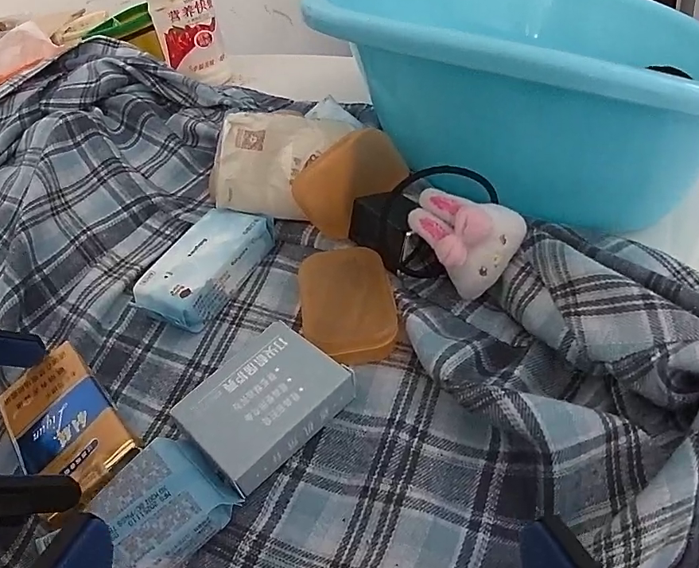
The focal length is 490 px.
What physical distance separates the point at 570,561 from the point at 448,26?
0.403 m

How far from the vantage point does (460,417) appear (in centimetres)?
19.3

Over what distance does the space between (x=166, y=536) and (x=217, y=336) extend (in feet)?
0.363

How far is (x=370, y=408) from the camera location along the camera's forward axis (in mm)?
198

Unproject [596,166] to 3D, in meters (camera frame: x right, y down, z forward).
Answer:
(0.116, -0.060, 0.208)

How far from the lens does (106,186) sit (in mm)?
308

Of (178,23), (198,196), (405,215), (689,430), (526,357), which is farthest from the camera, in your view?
(178,23)

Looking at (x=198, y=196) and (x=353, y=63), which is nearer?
(x=198, y=196)

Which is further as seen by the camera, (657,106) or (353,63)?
(353,63)

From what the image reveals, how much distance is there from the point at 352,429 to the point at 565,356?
0.301ft

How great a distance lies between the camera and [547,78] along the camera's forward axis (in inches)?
6.23

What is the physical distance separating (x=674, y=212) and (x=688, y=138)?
0.372 ft

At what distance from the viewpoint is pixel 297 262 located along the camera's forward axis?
267mm

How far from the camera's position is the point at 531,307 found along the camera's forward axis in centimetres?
20.0

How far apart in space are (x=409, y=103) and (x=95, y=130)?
232mm

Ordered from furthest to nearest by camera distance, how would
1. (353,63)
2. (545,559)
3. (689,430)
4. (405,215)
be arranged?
(353,63) > (405,215) > (689,430) > (545,559)

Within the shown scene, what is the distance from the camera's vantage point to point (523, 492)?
165 millimetres

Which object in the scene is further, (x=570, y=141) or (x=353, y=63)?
(x=353, y=63)

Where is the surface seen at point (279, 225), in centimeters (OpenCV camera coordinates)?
(-4.0, -3.4, 28.0)

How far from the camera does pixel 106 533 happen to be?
0.093m

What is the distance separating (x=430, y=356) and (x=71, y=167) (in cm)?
28.2

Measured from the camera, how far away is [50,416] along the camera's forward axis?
18.7 centimetres

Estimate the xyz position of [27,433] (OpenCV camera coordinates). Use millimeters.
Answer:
(-148, 63, 182)
